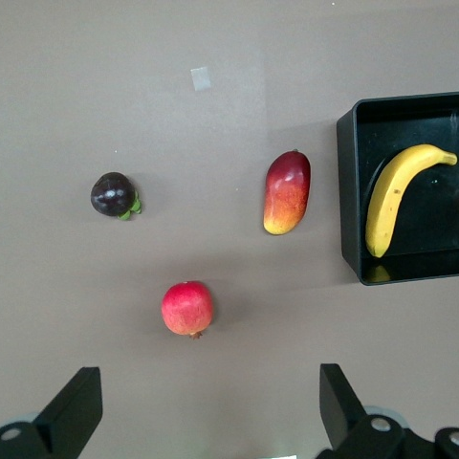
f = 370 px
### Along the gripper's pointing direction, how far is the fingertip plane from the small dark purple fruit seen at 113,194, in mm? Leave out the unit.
344

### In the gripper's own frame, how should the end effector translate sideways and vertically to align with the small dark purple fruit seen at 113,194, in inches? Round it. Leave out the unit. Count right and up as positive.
-6, 3

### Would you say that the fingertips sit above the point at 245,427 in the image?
yes

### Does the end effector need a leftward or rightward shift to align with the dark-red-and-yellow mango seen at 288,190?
right

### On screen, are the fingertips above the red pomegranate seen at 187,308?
no

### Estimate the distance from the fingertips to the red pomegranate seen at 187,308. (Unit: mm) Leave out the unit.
366

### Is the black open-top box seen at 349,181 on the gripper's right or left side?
right

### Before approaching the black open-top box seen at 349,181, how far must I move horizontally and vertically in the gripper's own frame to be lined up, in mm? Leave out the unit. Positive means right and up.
165, 104

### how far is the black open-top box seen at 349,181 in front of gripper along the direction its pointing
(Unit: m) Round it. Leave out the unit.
0.36

